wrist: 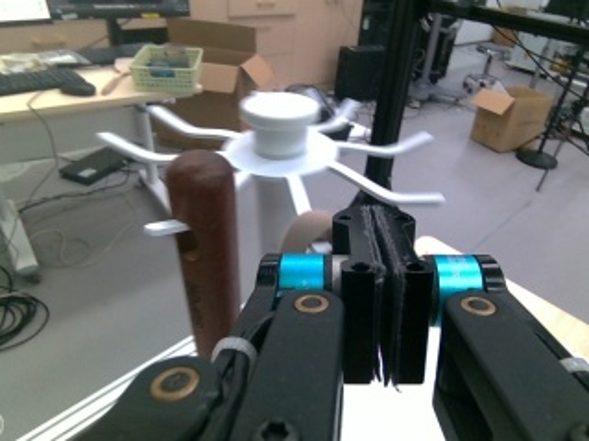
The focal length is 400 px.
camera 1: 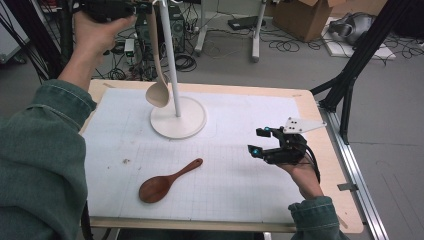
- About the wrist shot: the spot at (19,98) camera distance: 1.26 meters.
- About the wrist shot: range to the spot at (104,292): 1.48 meters.
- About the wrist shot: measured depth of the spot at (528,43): 3.79 meters.
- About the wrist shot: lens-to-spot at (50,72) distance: 1.41 meters.
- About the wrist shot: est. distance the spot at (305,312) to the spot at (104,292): 1.58 meters.
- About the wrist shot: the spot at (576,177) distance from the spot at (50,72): 2.88 meters.
